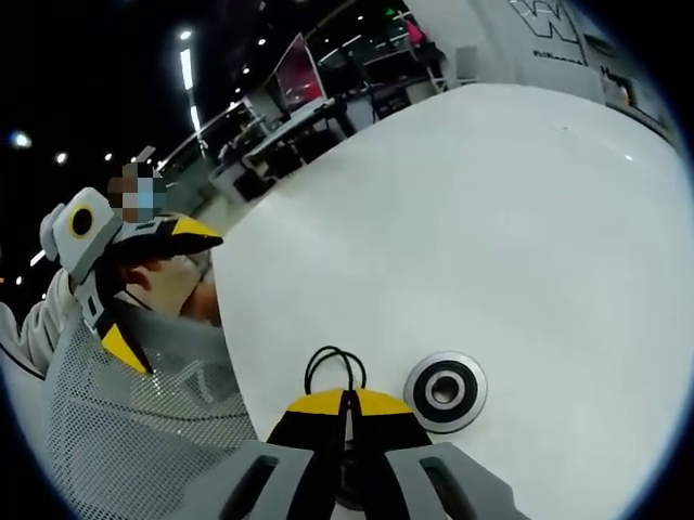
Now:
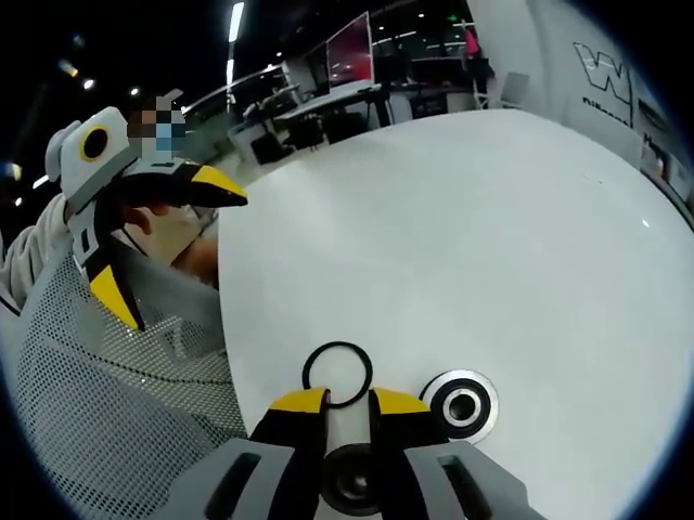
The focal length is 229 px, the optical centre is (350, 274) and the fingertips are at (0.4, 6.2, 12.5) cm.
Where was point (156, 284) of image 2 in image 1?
[163, 333]
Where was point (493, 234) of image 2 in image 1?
[463, 213]
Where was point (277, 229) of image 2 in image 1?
[263, 258]
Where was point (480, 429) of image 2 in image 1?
[468, 410]
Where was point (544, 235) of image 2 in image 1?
[516, 199]
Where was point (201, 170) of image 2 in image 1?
[178, 223]
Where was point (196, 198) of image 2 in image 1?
[185, 248]
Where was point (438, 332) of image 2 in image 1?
[418, 320]
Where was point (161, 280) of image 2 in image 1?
[166, 328]
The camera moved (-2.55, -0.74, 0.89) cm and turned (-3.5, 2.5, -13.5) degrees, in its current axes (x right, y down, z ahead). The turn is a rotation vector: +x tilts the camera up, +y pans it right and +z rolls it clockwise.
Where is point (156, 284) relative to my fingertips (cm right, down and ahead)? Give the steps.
Same point in image 1: (163, 333)
Lens distortion: too large to triangulate
Depth ≈ 16.3 cm
Right of the camera ≈ -18.7 cm
Down from the camera ≈ 0.9 cm
Offset = (right, down, depth) - fingertips = (-18.7, 0.9, 16.3) - (0.4, 6.2, 12.5) = (-19.1, -5.3, 3.8) cm
Between the fingers? no
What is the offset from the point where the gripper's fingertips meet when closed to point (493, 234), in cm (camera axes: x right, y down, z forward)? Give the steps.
Same point in image 1: (463, 213)
Lens distortion: too large to triangulate
Depth ≈ 17.7 cm
Right of the camera ≈ 13.1 cm
Down from the camera ≈ -3.7 cm
Offset = (right, down, depth) - fingertips = (13.1, -3.7, 17.7) - (0.4, 6.2, 12.5) = (12.7, -9.9, 5.2) cm
Between the fingers? no
